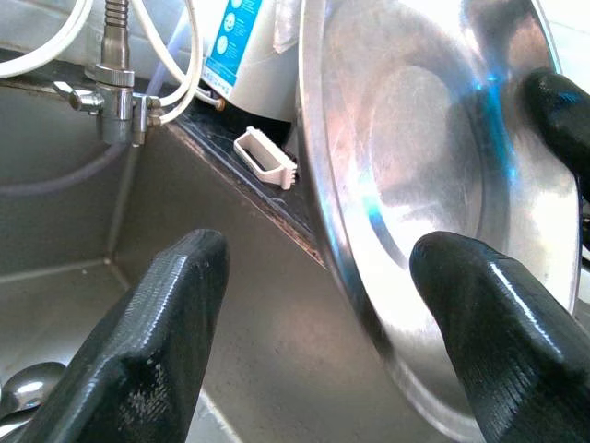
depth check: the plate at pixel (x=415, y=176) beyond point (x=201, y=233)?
yes

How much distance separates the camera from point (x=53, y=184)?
378 millimeters

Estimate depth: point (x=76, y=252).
449 millimeters

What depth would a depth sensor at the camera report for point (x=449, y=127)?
174 millimeters

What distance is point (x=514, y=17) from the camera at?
182 millimeters

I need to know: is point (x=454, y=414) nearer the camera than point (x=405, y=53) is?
yes

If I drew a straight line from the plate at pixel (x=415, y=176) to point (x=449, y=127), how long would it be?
40 millimeters

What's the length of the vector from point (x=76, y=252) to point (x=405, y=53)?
448 millimeters

